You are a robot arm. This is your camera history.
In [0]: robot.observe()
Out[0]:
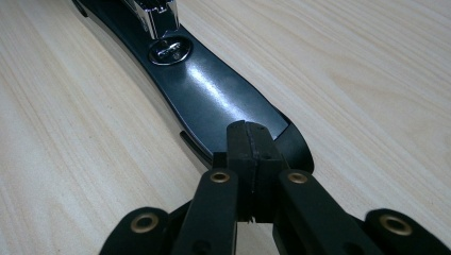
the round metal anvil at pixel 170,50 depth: 14.1 cm.
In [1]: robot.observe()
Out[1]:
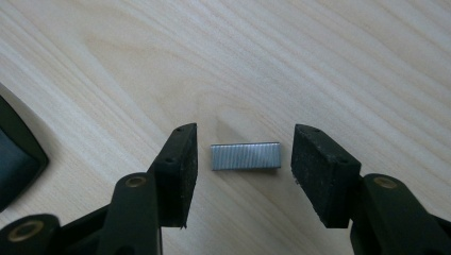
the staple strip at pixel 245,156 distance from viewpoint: 11.5 cm.
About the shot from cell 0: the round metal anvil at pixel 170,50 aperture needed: 2.5 cm.
